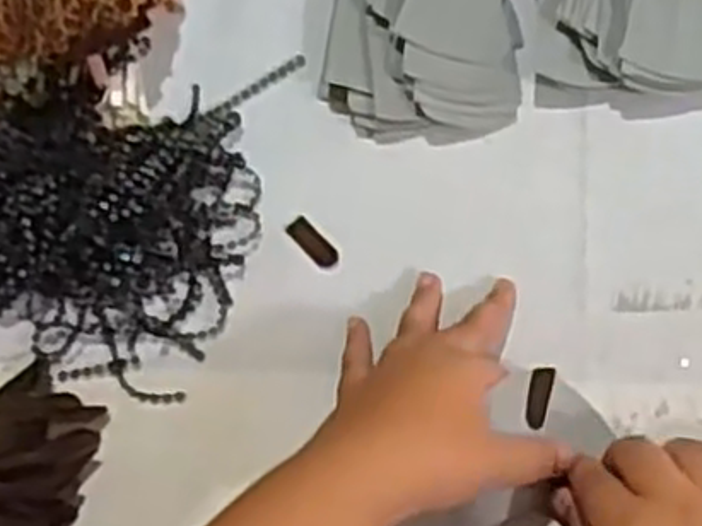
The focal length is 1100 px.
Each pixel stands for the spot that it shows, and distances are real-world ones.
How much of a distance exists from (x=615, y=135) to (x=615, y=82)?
0.027 metres

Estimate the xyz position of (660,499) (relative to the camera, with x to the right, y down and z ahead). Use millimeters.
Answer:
(118, 91, 407)

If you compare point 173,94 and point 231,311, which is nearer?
point 231,311

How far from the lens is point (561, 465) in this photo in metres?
0.455

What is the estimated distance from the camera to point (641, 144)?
21.65 inches

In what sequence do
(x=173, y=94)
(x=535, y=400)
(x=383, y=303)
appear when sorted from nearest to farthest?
(x=535, y=400), (x=383, y=303), (x=173, y=94)

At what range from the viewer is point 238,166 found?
56.6 centimetres

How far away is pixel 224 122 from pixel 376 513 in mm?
251

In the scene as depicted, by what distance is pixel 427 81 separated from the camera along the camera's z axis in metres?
0.559

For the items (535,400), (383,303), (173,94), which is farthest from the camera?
(173,94)

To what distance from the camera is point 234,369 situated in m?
0.524

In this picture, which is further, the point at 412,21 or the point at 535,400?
the point at 412,21

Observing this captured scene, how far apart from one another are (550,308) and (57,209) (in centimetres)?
23.1

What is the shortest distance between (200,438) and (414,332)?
10.8 cm

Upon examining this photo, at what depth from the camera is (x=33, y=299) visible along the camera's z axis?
53.7 centimetres

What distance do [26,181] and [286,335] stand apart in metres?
0.138

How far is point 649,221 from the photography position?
53.0cm

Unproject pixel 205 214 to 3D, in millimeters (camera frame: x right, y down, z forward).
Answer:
(-69, -23, 553)

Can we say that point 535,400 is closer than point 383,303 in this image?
Yes

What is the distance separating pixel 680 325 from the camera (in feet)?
1.657

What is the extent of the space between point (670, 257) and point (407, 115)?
0.487 feet

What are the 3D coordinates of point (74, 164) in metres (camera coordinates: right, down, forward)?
(-0.129, -0.046, 0.552)

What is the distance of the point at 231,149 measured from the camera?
56.8 cm
